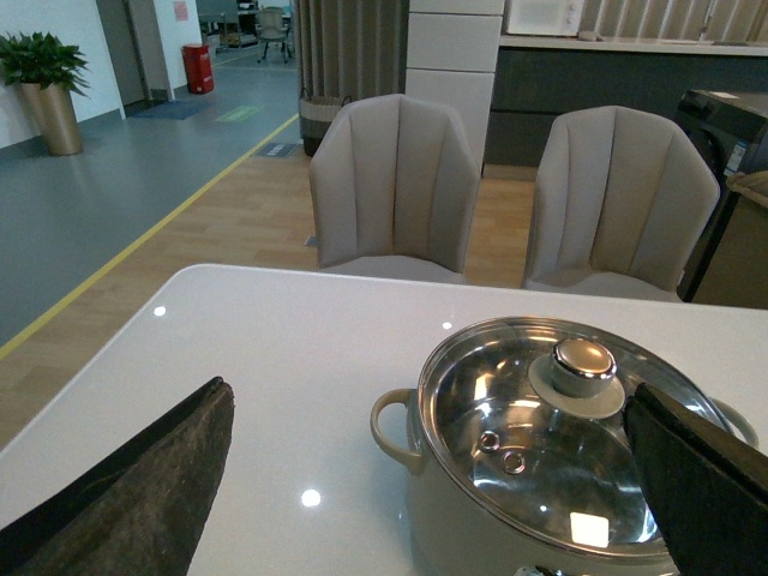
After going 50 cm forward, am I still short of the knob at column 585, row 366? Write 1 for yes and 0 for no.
0
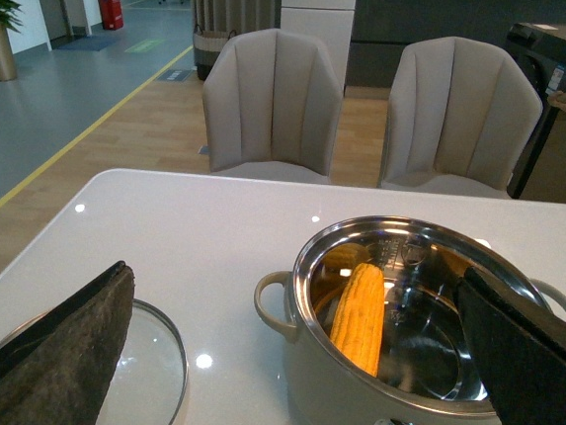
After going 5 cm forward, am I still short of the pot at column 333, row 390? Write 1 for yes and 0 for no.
1
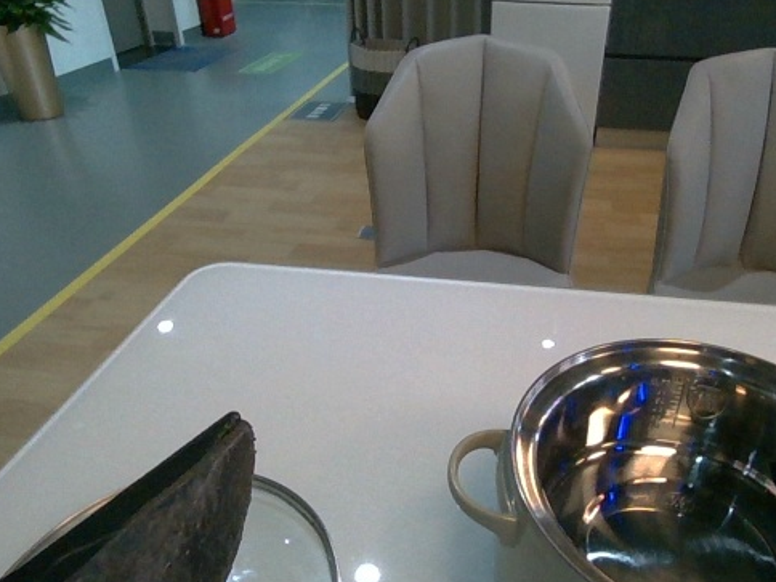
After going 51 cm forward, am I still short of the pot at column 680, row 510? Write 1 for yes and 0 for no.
0
